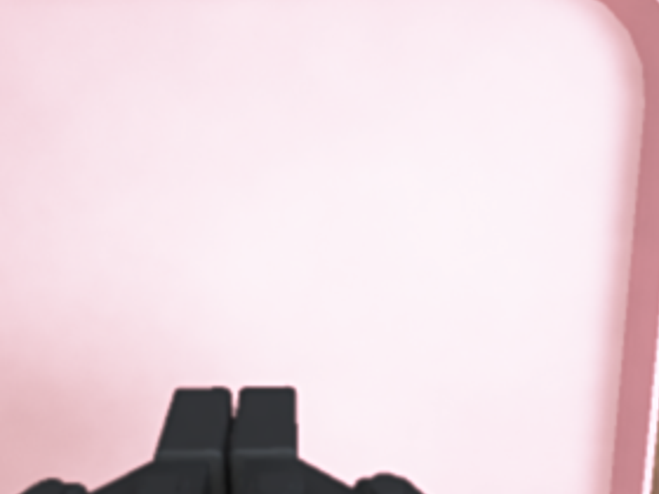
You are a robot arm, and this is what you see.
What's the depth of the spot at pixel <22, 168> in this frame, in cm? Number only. 17.8
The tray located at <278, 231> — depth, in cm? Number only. 18.1
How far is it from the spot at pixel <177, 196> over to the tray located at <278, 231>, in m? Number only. 0.034
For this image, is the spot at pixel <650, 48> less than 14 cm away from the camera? no
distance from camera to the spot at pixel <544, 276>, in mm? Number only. 184
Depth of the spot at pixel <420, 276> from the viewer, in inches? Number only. 7.2
